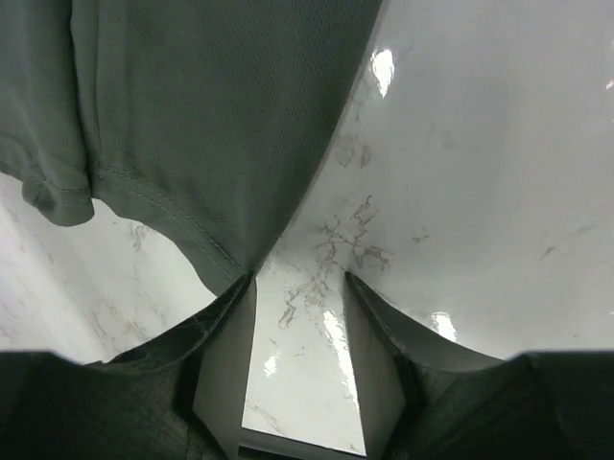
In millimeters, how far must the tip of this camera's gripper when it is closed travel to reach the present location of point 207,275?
56

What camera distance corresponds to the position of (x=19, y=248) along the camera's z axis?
27.1cm

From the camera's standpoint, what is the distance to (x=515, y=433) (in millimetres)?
37

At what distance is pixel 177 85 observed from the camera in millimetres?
136

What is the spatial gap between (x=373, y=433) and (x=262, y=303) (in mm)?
95

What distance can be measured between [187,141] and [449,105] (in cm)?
9.7

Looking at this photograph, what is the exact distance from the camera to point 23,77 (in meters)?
0.150

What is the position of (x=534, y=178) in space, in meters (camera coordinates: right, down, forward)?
(0.064, -0.015, 0.104)

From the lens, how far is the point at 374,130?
11.8 centimetres

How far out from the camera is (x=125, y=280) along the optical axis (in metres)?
0.227

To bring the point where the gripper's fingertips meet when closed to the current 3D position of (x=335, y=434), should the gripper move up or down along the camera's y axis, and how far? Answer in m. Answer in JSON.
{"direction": "down", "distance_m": 0.093}

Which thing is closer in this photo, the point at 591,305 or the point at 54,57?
the point at 591,305

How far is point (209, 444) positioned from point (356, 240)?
0.085 metres

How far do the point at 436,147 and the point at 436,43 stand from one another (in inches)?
1.12

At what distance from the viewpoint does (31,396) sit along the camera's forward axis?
0.107ft

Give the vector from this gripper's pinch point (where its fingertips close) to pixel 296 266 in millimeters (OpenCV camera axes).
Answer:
(-2, -5, 11)

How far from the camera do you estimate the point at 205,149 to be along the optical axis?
14.6 centimetres

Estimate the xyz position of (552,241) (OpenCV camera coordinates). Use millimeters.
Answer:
(73, 3, 110)

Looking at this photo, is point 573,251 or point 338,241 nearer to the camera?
point 573,251

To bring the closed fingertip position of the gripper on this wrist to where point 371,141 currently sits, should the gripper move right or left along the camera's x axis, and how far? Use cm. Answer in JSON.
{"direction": "right", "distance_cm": 2.3}

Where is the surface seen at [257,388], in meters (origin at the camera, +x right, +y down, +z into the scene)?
(-0.028, 0.093, 0.220)

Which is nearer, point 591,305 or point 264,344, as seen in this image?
point 591,305

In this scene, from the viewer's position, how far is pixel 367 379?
4.00 inches

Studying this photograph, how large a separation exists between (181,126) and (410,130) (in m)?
0.086

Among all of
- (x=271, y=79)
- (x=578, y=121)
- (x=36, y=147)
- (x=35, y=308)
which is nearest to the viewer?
(x=578, y=121)

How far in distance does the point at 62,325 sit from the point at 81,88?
0.230 m

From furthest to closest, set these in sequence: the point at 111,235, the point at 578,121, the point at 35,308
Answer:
the point at 35,308 > the point at 111,235 > the point at 578,121
